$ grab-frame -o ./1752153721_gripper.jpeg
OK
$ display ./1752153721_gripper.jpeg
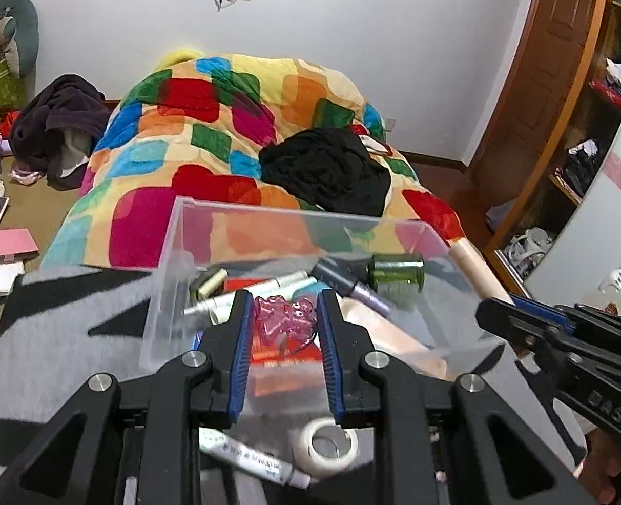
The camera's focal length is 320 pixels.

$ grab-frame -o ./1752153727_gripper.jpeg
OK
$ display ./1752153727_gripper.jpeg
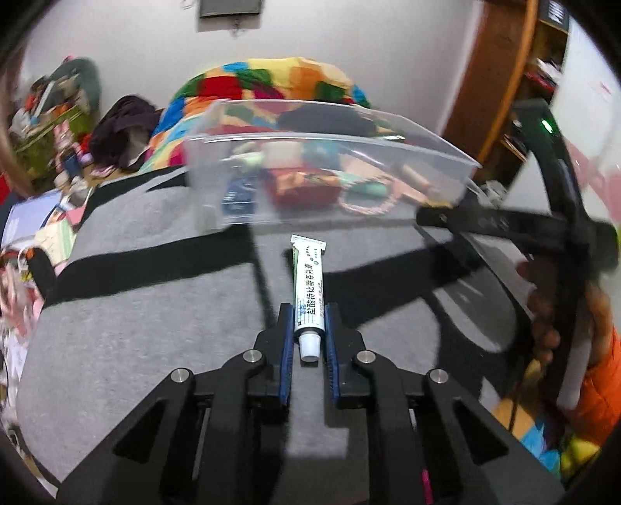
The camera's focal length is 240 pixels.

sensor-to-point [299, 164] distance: 15 cm
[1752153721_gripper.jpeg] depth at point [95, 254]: 34 cm
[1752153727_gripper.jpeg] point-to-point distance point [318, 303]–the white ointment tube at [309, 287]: 1 cm
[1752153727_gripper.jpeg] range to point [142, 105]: 61 cm
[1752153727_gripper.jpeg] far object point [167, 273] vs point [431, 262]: Point [431, 262]
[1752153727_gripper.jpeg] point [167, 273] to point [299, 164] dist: 11 cm
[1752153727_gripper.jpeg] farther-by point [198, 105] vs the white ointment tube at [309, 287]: 44 cm
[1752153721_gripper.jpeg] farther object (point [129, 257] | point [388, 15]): Point [388, 15]
